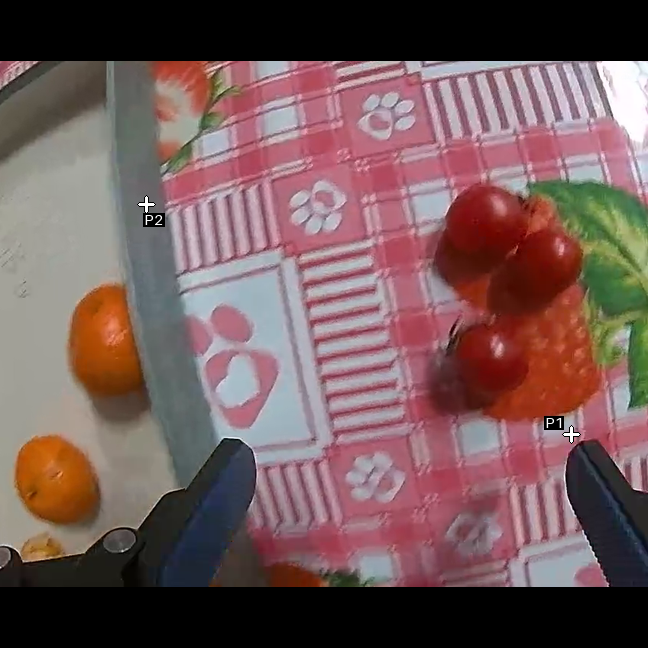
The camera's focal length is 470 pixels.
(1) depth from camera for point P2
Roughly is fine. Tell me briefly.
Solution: The depth of point P2 is 16 cm.
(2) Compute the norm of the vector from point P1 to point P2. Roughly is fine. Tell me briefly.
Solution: Taking depth into account, point P1 and point P2 are 17 cm apart.
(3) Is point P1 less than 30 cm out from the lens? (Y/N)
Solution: Y
